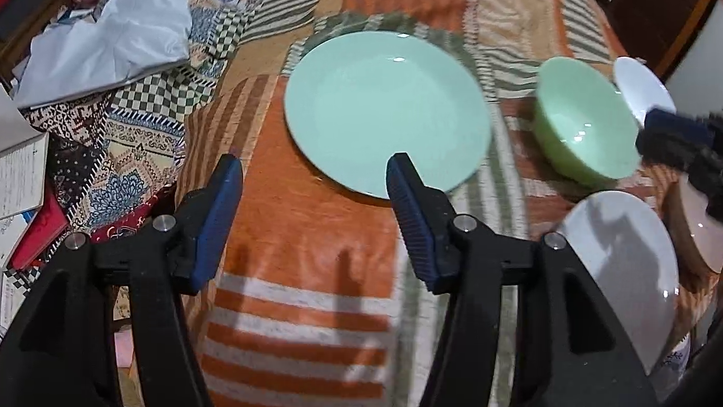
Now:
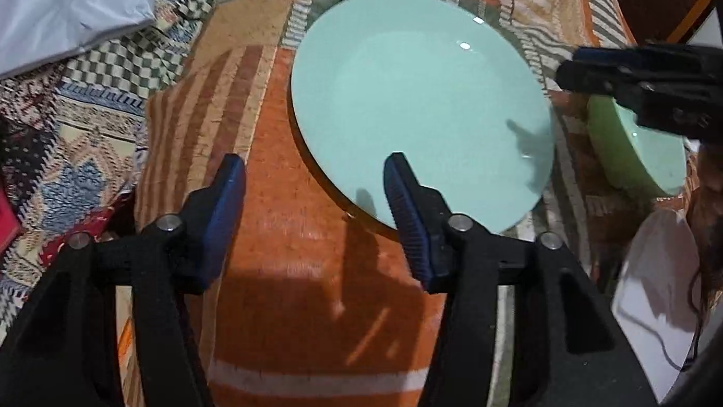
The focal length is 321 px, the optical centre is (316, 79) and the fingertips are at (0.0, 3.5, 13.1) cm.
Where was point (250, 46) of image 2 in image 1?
[260, 75]
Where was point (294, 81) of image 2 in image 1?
[286, 99]
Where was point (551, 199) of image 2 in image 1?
[485, 179]
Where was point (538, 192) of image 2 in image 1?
[470, 172]
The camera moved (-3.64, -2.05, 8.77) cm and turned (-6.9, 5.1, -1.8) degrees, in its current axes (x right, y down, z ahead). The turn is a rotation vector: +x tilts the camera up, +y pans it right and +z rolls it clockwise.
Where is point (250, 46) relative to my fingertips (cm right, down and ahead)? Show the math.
Match in image 1: (260, 75)
Lens distortion: small
With the camera's turn undone = (260, 75) rotated by (6.9, -5.1, 1.8) degrees = (230, 33)
Parallax in x = 230 - 250 = -20 px
Pixels from centre = 230 - 316 = -86 px
Depth = (focal length × move right - pixels from centre × move ahead) / parallax = (321 × (-3.64) - (-86) × 8.77) / (-20) = (-1168.44 - (-754.22)) / (-20) = -414.22 / (-20) = 20.7 cm
Right of the camera = (x - centre x) × depth / focal length = (250 - 316) × 20.7 / 321 = -4.3 cm
Down from the camera = (y - centre y) × depth / focal length = (46 - 79) × 20.7 / 321 = -2.1 cm
Offset = (right, down, depth) - fingertips = (-4.3, -2.1, 20.7) - (0.0, 3.5, 13.1) = (-4.3, -5.6, 7.6) cm
Would the fingertips close on that exact spot? no
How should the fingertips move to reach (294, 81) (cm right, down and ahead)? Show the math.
Match in image 1: (286, 99)
Lens distortion: small
With the camera's turn undone = (286, 99) rotated by (6.9, -5.1, 1.8) degrees = (257, 59)
Parallax in x = 257 - 294 = -37 px
Pixels from centre = 257 - 316 = -59 px
Depth = (focal length × move right - pixels from centre × move ahead) / parallax = (321 × (-3.64) - (-59) × 8.77) / (-37) = (-1168.44 - (-517.43)) / (-37) = -651.01 / (-37) = 17.6 cm
Right of the camera = (x - centre x) × depth / focal length = (294 - 316) × 17.6 / 321 = -1.2 cm
Down from the camera = (y - centre y) × depth / focal length = (81 - 79) × 17.6 / 321 = 0.1 cm
Offset = (right, down, depth) - fingertips = (-1.2, 0.1, 17.6) - (0.0, 3.5, 13.1) = (-1.2, -3.4, 4.5) cm
Would the fingertips close on that exact spot? no
